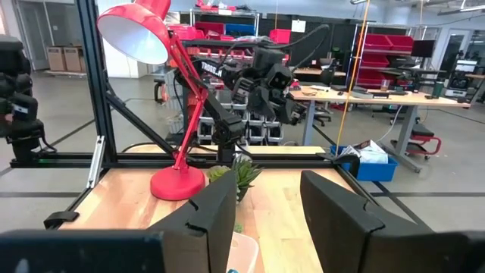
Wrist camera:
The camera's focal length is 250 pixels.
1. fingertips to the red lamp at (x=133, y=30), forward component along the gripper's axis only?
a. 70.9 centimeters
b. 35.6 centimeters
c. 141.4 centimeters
b
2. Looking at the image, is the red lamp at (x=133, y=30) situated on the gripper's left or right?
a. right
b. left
b
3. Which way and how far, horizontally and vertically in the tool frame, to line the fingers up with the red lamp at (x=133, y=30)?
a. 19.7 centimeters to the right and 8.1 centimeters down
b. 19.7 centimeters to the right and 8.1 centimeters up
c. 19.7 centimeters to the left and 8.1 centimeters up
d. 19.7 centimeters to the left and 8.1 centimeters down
c
